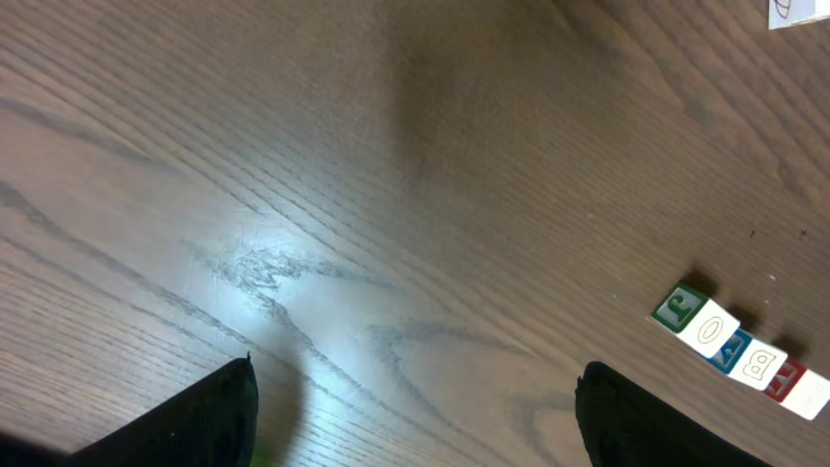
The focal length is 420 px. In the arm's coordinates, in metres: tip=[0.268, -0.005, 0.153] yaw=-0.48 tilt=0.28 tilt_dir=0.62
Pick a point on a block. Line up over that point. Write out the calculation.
Block: pixel (693, 317)
Spot straight below the gripper: (382, 234)
Offset right in the image ≈ 0.190 m
Offset up in the image ≈ -0.049 m
Image right, in the arm's axes = (cos(yaw), sin(yaw)) = (cos(-0.48), sin(-0.48)) = (0.887, -0.462)
Image up, in the arm's axes = (-sin(yaw), cos(yaw)) = (0.462, 0.887)
Move = offset right × image right + offset up × image up = 0.190 × (0.887, -0.462) + (-0.049) × (0.462, 0.887) = (0.146, -0.131) m
New position = tip + move = (0.268, -0.005) + (0.146, -0.131) = (0.414, -0.136) m
Distance to move = √(0.146² + (-0.131)²) = 0.196 m
Lined up before the move (within 0.02 m)? 0.196 ≥ 0.02, so no
